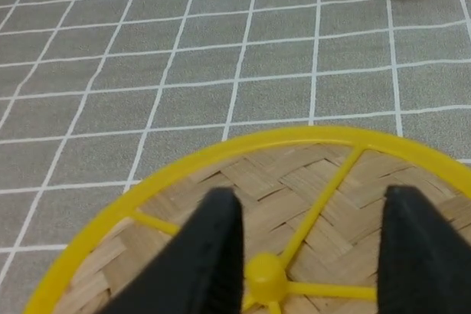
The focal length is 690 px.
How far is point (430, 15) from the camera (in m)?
0.429
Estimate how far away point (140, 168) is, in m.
0.361
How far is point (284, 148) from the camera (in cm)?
33.3
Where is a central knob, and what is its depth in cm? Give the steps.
Pixel: (264, 268)
Endpoints: (260, 253), (271, 302)
Size in the image = √((271 − 260)² + (302 − 253)²) = 50 px
Physical size ≈ 1.7 cm
Depth = focal length × physical size ÷ size in the image = 690 × 1.7 ÷ 50 = 23.5 cm
